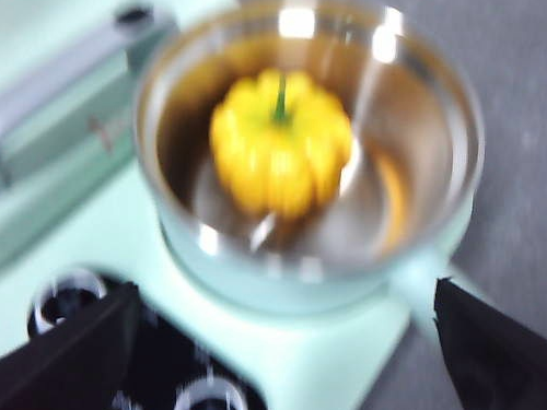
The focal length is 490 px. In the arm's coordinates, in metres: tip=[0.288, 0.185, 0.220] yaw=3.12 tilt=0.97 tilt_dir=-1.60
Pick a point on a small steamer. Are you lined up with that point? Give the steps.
Small steamer: pixel (282, 288)
Where the gripper would land, going straight down: (277, 404)
Gap right in the picture ≈ -0.001 m
Gap up in the picture ≈ 0.032 m
Picture right, in the arm's axes = (cos(yaw), sin(yaw)) = (cos(3.12), sin(3.12)) = (-1.000, 0.022)
Picture up, in the arm's axes = (-sin(yaw), cos(yaw)) = (-0.022, -1.000)
Move = gap right × picture right + gap up × picture up = -0.001 × (-1.000, 0.022) + 0.032 × (-0.022, -1.000) = (0.000, -0.032) m
New position = tip + move = (0.288, 0.185) + (0.000, -0.032) = (0.288, 0.153) m
Length of the move = √(0.000² + (-0.032)²) = 0.032 m
Lined up (within 0.02 m)? 0.032 ≥ 0.02, so no
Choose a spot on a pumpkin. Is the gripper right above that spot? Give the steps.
Pumpkin: pixel (279, 142)
Where the gripper would land, going straight down: (277, 404)
Gap right in the picture ≈ -0.002 m
Gap up in the picture ≈ 0.114 m
Picture right, in the arm's axes = (cos(yaw), sin(yaw)) = (cos(3.12), sin(3.12)) = (-1.000, 0.022)
Picture up, in the arm's axes = (-sin(yaw), cos(yaw)) = (-0.022, -1.000)
Move = gap right × picture right + gap up × picture up = -0.002 × (-1.000, 0.022) + 0.114 × (-0.022, -1.000) = (-0.001, -0.114) m
New position = tip + move = (0.288, 0.185) + (-0.001, -0.114) = (0.287, 0.071) m
Length of the move = √((-0.001)² + (-0.114)²) = 0.114 m
Lined up (within 0.02 m)? 0.114 ≥ 0.02, so no
